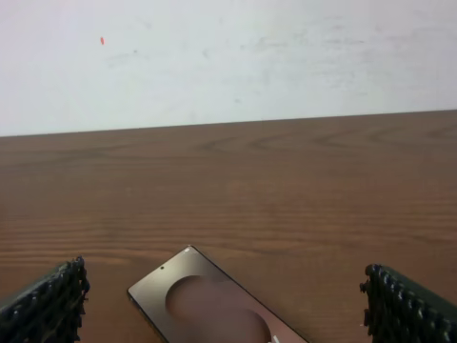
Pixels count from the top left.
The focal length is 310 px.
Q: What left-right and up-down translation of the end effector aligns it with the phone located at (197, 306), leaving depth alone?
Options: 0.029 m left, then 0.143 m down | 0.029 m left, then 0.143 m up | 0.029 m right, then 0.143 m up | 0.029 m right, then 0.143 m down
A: 0.029 m left, then 0.143 m down
